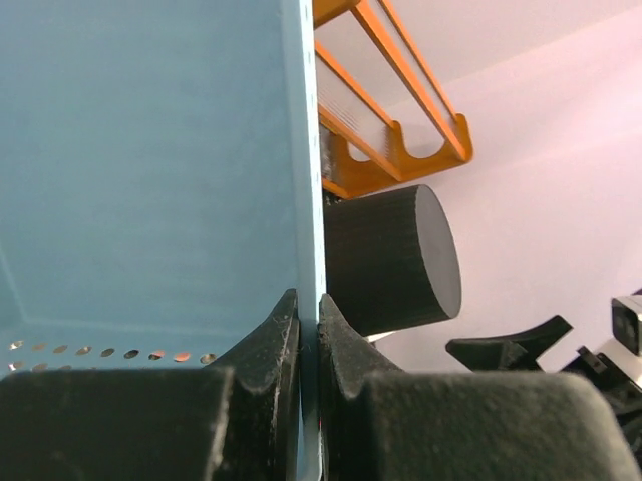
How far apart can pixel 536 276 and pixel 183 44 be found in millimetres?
838

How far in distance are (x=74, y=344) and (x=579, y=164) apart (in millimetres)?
897

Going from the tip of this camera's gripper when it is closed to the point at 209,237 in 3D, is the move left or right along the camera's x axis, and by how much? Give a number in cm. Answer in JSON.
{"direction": "left", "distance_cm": 4.8}

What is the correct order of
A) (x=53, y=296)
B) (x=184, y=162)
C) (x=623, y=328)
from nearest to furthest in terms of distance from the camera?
(x=184, y=162) → (x=53, y=296) → (x=623, y=328)

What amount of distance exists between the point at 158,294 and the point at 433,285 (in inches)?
13.55

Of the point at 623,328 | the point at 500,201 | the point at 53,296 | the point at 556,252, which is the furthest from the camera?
the point at 500,201

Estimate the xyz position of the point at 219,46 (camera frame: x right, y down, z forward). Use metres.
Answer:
(-0.038, -0.078, 0.156)

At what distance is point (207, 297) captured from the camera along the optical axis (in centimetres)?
19.8

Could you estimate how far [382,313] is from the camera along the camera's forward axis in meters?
0.503

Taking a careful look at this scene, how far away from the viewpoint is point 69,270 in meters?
0.201

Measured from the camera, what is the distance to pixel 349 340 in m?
0.090

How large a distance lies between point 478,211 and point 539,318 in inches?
9.94

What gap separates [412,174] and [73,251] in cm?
73.3

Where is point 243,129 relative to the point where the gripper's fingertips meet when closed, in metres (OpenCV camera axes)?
(-0.028, -0.067, 0.018)

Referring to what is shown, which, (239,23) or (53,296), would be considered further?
(53,296)

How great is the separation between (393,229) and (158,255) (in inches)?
13.00

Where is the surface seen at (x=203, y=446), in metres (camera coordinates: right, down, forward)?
(-0.008, 0.015, 0.029)

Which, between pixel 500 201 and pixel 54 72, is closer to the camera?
pixel 54 72

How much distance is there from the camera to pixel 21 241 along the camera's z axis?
0.651ft

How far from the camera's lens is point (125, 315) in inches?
8.07

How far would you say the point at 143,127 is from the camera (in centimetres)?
17.1

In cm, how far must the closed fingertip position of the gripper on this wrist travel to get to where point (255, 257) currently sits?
4.9

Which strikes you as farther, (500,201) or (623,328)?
(500,201)

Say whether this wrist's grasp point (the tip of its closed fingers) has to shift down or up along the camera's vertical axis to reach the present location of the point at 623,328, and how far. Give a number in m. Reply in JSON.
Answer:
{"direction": "down", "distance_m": 0.055}

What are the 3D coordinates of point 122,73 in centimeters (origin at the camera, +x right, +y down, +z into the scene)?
(-8.0, -7.1, 16.3)

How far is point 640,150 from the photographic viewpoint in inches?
28.60

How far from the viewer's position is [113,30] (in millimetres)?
156
